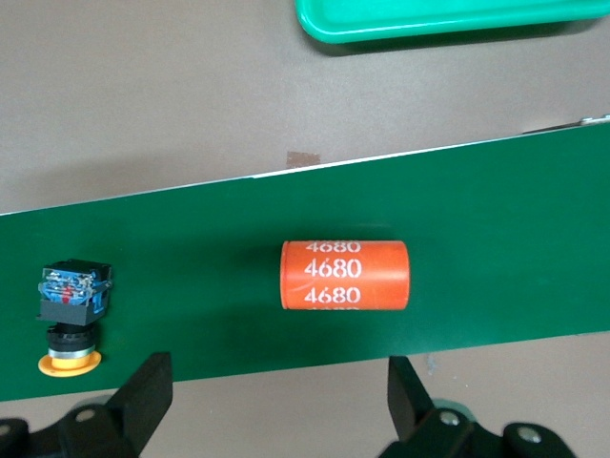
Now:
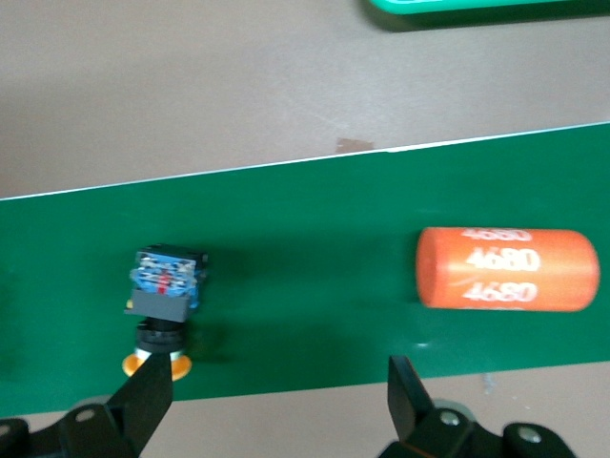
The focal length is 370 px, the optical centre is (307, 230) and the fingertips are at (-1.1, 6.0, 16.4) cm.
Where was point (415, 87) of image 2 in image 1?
[354, 104]
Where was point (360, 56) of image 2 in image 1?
[305, 78]
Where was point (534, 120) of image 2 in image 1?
[459, 131]
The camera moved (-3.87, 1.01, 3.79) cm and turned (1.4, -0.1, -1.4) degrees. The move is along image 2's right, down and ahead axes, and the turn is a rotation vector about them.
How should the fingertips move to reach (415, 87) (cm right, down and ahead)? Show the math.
In image 1: (354, 104)
Lens distortion: small
Corrected for the turn = (354, 104) rotated by (-1.4, 0.1, 1.4) degrees = (357, 115)
Disparity in x = 357 − 415 = -58 px
Pixels from centre = 357 − 307 = 50 px
Depth = (focal length × move right − pixels from centre × move ahead) / disparity = (370 × (-3.87) − 50 × 3.79) / (-58) = (-1431.9 − 189.5) / (-58) = -1621.4 / (-58) = 28.0 cm
Right of the camera = (x − centre x) × depth / focal length = (415 − 307) × 28.0 / 370 = 8.2 cm
Down from the camera = (y − centre y) × depth / focal length = (87 − 230) × 28.0 / 370 = -10.8 cm
Offset = (right, down, depth) − fingertips = (8.2, -10.8, 28.0) − (-1.1, 6.0, 16.4) = (9.3, -16.8, 11.6) cm
If I closed now, would that point be between the fingertips? no
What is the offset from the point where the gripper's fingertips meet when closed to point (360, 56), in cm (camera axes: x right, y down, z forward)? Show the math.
In image 1: (305, 78)
Lens distortion: small
Corrected for the turn = (305, 78) rotated by (-1.4, 0.1, 1.4) degrees = (309, 88)
Disparity in x = 309 − 360 = -51 px
Pixels from centre = 309 − 307 = 2 px
Depth = (focal length × move right − pixels from centre × move ahead) / disparity = (370 × (-3.87) − 2 × 3.79) / (-51) = (-1431.9 − 7.58) / (-51) = -1439.48 / (-51) = 28.2 cm
Right of the camera = (x − centre x) × depth / focal length = (360 − 307) × 28.2 / 370 = 4.0 cm
Down from the camera = (y − centre y) × depth / focal length = (56 − 230) × 28.2 / 370 = -13.3 cm
Offset = (right, down, depth) − fingertips = (4.0, -13.3, 28.2) − (-1.1, 6.0, 16.4) = (5.1, -19.3, 11.8) cm
If I closed now, would that point be between the fingertips? no
